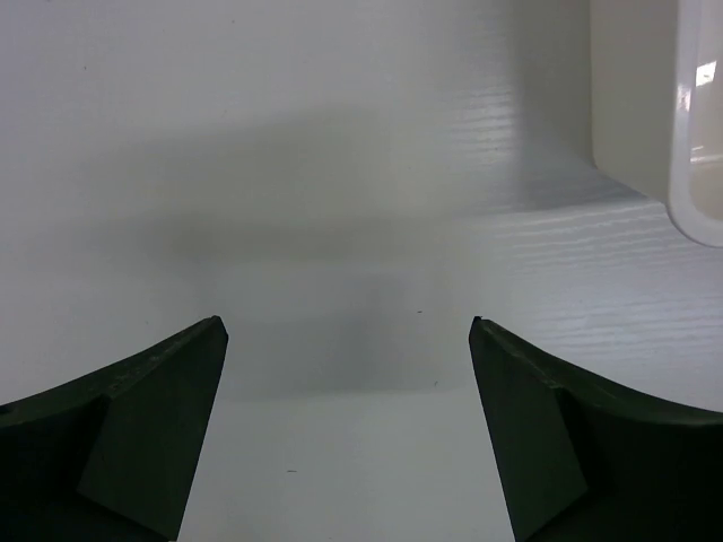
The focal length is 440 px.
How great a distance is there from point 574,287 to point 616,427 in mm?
155

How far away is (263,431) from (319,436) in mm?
32

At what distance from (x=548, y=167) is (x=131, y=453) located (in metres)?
0.183

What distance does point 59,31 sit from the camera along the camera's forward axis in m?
0.203

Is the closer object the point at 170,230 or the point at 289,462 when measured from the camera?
the point at 170,230

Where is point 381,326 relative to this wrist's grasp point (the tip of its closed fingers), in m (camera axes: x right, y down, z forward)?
(0.014, 0.009, 0.074)

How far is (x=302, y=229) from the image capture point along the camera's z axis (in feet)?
0.704

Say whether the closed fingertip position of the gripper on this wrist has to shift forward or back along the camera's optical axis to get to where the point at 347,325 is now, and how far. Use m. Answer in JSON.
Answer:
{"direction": "forward", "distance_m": 0.076}

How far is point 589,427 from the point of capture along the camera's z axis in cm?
7.1

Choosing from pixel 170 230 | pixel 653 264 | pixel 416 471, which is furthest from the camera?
pixel 416 471

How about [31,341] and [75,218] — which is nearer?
[75,218]

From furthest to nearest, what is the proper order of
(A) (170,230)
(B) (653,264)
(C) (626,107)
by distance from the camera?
1. (A) (170,230)
2. (B) (653,264)
3. (C) (626,107)

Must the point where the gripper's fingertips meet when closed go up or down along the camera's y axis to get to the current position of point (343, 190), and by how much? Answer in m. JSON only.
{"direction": "up", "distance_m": 0.056}

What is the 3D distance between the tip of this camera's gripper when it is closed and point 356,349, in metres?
0.083

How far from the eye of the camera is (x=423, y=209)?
0.669ft

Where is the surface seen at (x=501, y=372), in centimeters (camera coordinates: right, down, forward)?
(3.5, 2.6, 11.6)

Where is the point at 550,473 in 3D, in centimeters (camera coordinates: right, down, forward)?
(3.6, 4.0, 8.6)

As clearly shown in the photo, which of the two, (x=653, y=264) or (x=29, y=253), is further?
(x=29, y=253)

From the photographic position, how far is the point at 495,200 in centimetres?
19.9

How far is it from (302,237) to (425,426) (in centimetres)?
11.9

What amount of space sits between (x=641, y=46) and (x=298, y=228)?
14.9 cm

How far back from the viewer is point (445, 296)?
0.214 m

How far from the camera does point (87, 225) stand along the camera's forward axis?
229mm

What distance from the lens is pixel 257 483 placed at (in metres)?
0.262

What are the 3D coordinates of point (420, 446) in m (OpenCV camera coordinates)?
(0.030, 0.095, 0.240)

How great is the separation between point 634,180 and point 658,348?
4.39 inches

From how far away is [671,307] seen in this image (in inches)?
7.93
